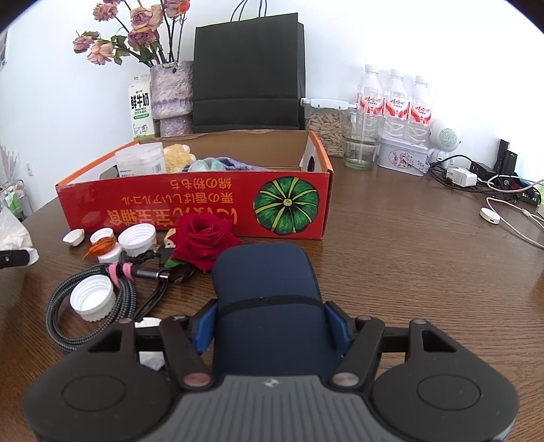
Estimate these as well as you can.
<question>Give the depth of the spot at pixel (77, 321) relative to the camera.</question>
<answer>That's 0.155 metres.</answer>
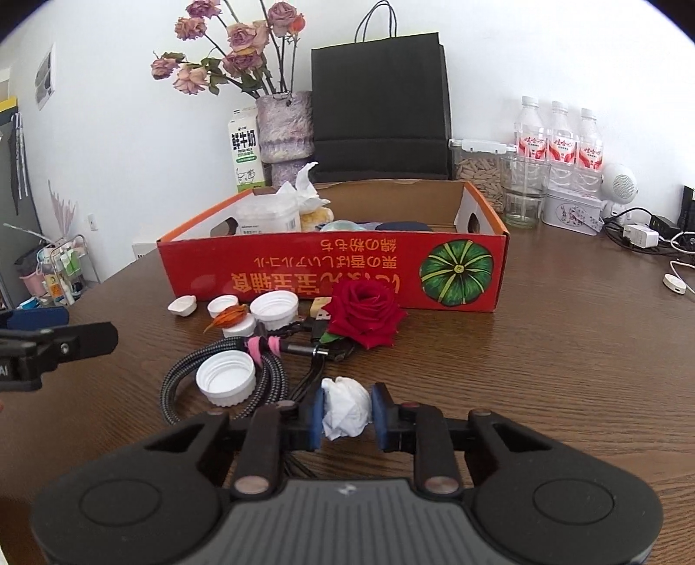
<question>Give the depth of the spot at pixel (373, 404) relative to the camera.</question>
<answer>That's 0.123 metres.</answer>
